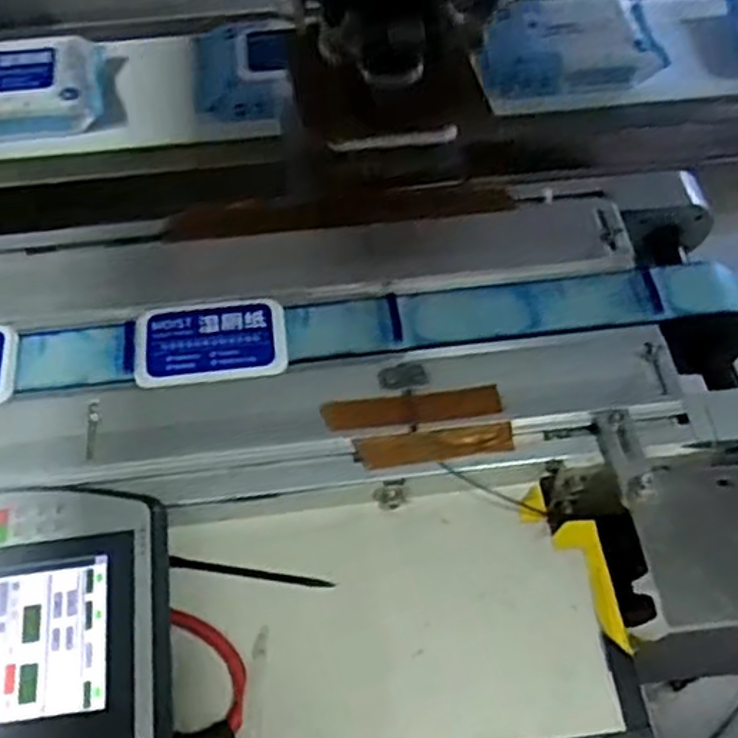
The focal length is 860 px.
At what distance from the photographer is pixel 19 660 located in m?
0.494

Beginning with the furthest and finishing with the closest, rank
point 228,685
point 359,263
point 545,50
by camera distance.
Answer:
point 545,50, point 359,263, point 228,685

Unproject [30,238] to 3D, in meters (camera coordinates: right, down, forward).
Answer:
(-0.281, -0.109, 0.715)

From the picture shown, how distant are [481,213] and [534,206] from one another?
0.044m

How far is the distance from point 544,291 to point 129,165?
0.404 meters

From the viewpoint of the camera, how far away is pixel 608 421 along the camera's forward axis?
23.58 inches

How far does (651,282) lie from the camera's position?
0.663 m

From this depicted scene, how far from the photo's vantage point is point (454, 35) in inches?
27.28

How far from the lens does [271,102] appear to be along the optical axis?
803 millimetres

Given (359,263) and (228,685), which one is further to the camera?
(359,263)

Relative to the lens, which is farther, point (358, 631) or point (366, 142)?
point (366, 142)

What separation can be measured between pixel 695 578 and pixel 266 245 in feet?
1.365

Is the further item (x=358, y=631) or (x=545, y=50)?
(x=545, y=50)

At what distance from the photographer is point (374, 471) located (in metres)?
0.590

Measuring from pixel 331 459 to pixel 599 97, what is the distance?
0.474m

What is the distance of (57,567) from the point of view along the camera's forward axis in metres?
0.524

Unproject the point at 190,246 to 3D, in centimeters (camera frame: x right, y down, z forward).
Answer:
(-14.7, -10.1, 71.2)

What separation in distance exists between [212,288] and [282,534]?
0.210m

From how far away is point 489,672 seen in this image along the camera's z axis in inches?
21.96

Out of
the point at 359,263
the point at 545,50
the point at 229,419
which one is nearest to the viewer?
the point at 229,419

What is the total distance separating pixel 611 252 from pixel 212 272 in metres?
0.317

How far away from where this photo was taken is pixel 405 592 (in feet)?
1.892

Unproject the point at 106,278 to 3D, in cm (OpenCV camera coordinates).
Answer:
(-20.9, -7.2, 68.4)
